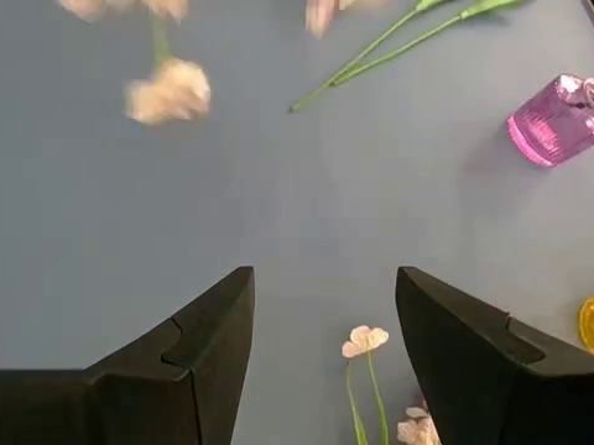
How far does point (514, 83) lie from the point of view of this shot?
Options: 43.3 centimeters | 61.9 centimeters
43.3 centimeters

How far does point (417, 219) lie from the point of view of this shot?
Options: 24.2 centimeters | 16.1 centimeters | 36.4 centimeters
36.4 centimeters

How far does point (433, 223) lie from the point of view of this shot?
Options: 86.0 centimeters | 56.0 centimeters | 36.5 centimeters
36.5 centimeters

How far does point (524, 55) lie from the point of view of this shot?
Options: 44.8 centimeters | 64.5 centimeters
44.8 centimeters

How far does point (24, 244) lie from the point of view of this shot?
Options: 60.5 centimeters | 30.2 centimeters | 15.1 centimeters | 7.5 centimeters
30.2 centimeters

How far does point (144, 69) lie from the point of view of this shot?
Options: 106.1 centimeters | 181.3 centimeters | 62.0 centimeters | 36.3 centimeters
36.3 centimeters

